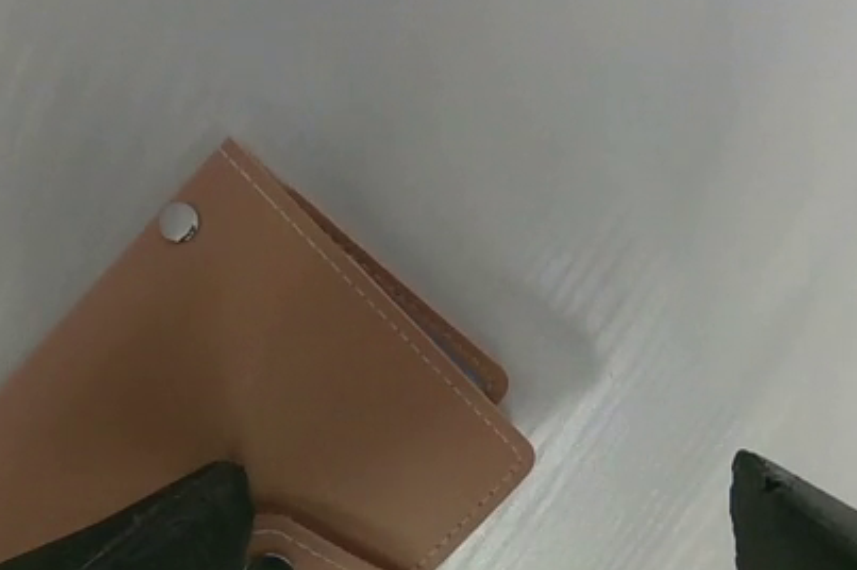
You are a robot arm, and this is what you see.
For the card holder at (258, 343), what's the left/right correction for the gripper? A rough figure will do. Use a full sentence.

To be in line with the card holder at (258, 343), the fingertips should slide 0.04 m to the left.

